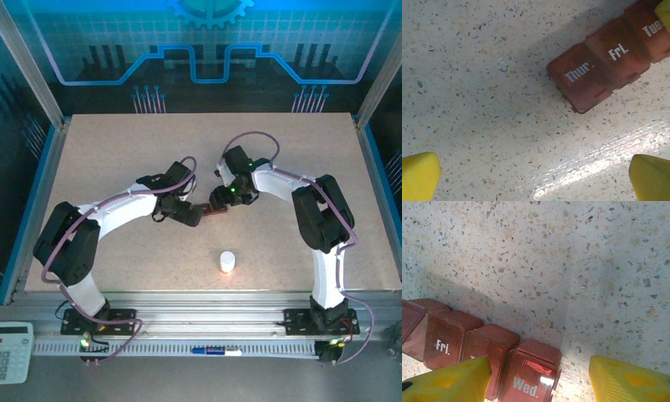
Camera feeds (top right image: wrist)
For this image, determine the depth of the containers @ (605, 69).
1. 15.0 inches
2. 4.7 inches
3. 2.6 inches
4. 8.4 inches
2

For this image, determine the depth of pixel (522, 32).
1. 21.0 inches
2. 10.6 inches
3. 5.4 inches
3

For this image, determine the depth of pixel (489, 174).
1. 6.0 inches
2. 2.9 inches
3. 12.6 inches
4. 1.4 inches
1

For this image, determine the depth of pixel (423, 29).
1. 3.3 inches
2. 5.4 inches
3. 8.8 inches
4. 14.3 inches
2

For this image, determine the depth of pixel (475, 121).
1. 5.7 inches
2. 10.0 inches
1

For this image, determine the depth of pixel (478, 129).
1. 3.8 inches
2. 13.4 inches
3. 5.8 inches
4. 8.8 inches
3

